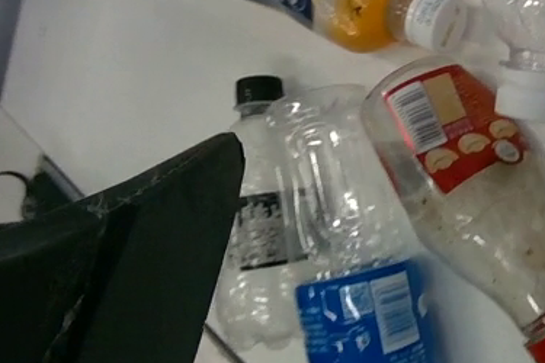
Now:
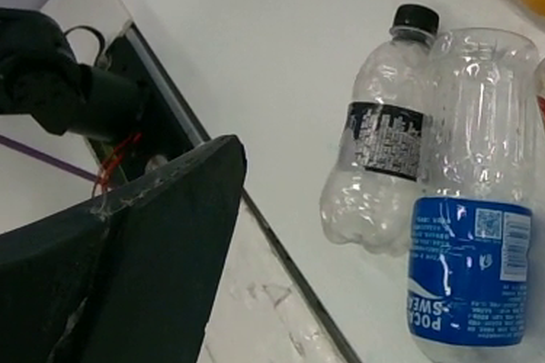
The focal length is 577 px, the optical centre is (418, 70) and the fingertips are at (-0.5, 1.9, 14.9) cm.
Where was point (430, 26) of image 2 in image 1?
[272, 93]
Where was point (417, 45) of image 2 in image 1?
[259, 120]
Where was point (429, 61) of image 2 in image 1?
[269, 138]
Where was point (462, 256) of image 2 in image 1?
[345, 339]
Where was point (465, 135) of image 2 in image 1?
[319, 206]
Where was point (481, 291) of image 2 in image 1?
out of view
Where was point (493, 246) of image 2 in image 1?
[367, 321]
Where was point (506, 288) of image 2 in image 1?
[394, 359]
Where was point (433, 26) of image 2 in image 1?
[276, 91]
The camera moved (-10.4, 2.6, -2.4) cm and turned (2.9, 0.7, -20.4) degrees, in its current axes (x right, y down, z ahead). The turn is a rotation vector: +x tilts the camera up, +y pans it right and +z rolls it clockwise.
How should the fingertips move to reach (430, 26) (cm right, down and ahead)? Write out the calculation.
Match in image 1: (272, 93)
Lens distortion: small
With the camera's turn undone = (272, 93) rotated by (-2.9, -0.7, 20.4) degrees = (260, 68)
Parallax in x = 260 - 430 = -170 px
Pixels from centre = 260 - 418 = -158 px
Depth = (focal length × move right - pixels from centre × move ahead) / parallax = (577 × (-10.4) - (-158) × (-2.4)) / (-170) = (-6000.8 - 379.2) / (-170) = -6380 / (-170) = 37.5 cm
Right of the camera = (x - centre x) × depth / focal length = (430 - 418) × 37.5 / 577 = 0.8 cm
Down from the camera = (y - centre y) × depth / focal length = (26 - 70) × 37.5 / 577 = -2.9 cm
From the fingertips = (right, down, depth) - fingertips = (0.8, -2.9, 37.5) - (-0.5, 1.9, 14.9) = (1.3, -4.8, 22.6) cm
Between the fingers? no
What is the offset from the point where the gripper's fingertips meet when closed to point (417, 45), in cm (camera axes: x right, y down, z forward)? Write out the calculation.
Match in image 1: (259, 120)
Lens distortion: small
With the camera's turn undone = (259, 120) rotated by (-2.9, -0.7, 20.4) degrees = (238, 89)
Parallax in x = 238 - 417 = -179 px
Pixels from centre = 238 - 418 = -180 px
Depth = (focal length × move right - pixels from centre × move ahead) / parallax = (577 × (-10.4) - (-180) × (-2.4)) / (-179) = (-6000.8 - 432) / (-179) = -6432.8 / (-179) = 35.9 cm
Right of the camera = (x - centre x) × depth / focal length = (417 - 418) × 35.9 / 577 = -0.1 cm
Down from the camera = (y - centre y) × depth / focal length = (45 - 70) × 35.9 / 577 = -1.6 cm
From the fingertips = (right, down, depth) - fingertips = (-0.1, -1.6, 35.9) - (-0.5, 1.9, 14.9) = (0.4, -3.5, 21.0) cm
Between the fingers? no
